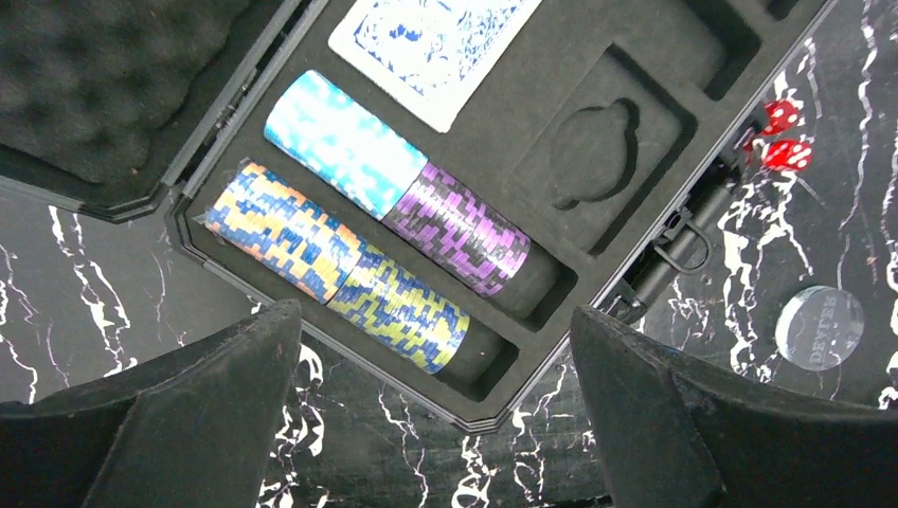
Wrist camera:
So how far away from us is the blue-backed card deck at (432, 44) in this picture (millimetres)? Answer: ~210 mm
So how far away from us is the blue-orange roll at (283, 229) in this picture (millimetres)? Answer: ~209 mm
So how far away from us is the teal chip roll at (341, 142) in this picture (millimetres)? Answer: ~209 mm
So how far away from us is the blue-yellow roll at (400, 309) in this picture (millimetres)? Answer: ~224 mm
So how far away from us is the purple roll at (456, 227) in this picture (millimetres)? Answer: ~218 mm
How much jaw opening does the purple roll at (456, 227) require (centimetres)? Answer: ~3.8 cm
